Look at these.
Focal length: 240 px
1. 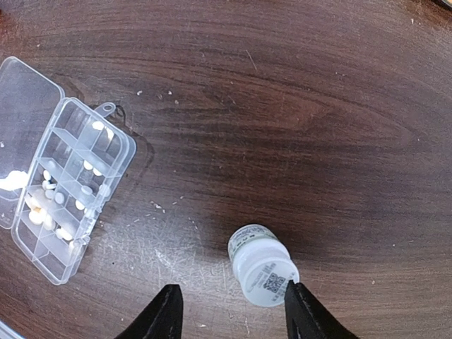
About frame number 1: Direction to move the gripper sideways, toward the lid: left.
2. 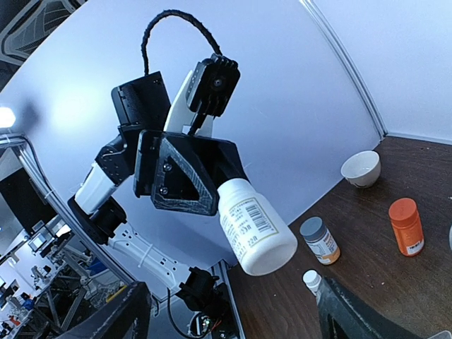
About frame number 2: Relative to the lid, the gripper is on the left.
